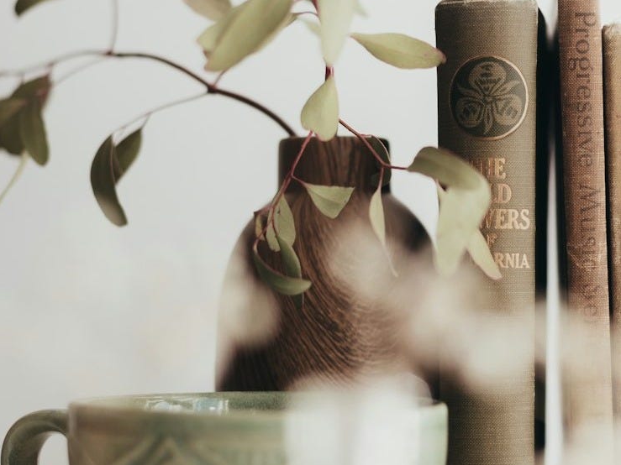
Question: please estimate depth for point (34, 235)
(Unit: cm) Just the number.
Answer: 72.5

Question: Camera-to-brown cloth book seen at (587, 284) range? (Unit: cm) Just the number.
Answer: 52.4

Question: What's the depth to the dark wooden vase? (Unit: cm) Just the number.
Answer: 54.5

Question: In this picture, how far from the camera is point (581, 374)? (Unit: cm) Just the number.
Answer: 52.2

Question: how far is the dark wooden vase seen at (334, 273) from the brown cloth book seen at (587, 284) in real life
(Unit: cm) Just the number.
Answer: 9.2

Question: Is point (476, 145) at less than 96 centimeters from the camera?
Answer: Yes.

